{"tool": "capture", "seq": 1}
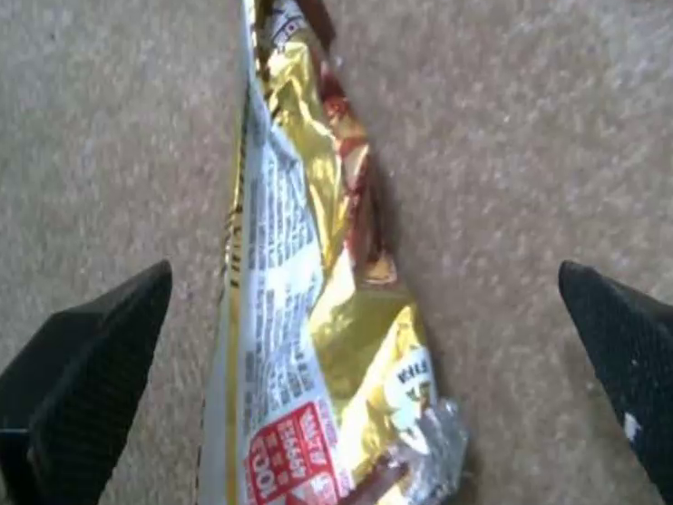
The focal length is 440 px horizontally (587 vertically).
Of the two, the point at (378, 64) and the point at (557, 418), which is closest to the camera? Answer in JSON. {"estimate": "point at (557, 418)"}
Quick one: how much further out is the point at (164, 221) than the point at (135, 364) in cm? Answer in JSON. {"estimate_cm": 9.0}
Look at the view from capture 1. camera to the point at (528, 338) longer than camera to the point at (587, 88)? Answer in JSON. {"estimate": false}
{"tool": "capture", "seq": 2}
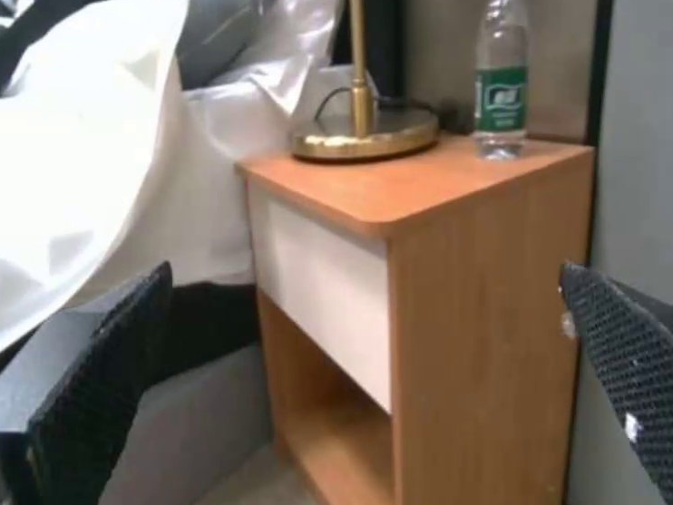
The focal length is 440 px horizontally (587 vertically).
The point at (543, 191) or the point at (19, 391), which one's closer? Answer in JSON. {"estimate": "point at (19, 391)"}
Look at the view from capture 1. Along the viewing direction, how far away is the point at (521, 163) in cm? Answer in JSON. {"estimate_cm": 19.2}
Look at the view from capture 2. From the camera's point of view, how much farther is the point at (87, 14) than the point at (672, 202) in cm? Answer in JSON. {"estimate_cm": 10.0}
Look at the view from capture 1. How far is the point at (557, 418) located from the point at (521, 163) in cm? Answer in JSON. {"estimate_cm": 8.4}
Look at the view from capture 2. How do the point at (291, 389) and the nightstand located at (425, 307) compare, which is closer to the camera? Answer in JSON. {"estimate": "nightstand located at (425, 307)"}
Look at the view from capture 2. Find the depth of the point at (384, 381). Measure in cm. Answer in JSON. {"estimate_cm": 46.6}
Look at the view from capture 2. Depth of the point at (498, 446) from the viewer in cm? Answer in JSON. {"estimate_cm": 57.1}
